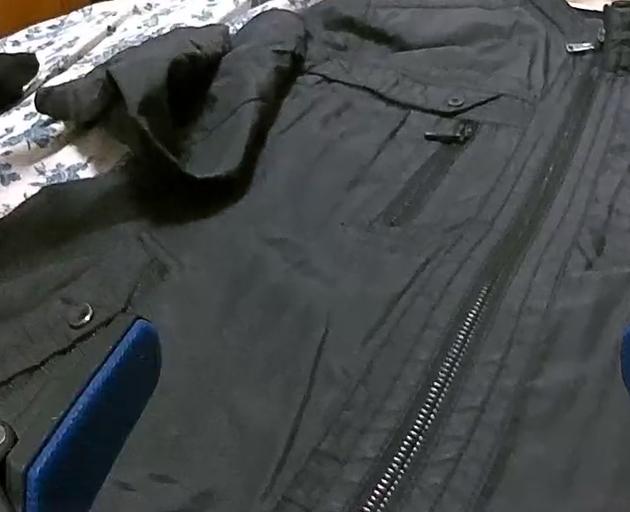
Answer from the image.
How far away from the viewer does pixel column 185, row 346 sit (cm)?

25.0 cm

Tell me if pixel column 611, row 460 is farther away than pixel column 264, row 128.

nope

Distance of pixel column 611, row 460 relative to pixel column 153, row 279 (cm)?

23.4 cm

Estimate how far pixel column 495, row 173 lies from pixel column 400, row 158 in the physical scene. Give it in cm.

6.2 cm

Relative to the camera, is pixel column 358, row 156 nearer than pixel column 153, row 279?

nope

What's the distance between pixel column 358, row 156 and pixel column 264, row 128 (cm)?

7.3 cm

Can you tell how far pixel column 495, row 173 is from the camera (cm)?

32.8 cm

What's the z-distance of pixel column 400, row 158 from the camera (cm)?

34.8 cm

